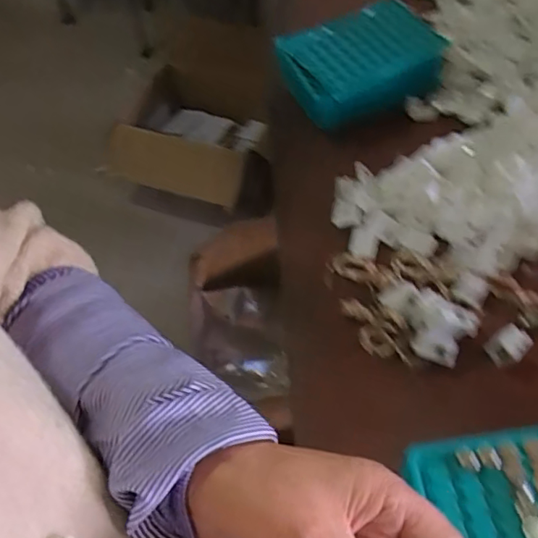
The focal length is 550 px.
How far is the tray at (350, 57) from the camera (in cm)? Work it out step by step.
Endpoints: (288, 91), (442, 37)
True size ≈ 15.6 cm
Size in pixels = √((442 - 288)² + (91 - 37)²) = 163 px
Distance from the camera = focal length × true size / size in pixels = 550 × 15.6 / 163 = 52.6 cm
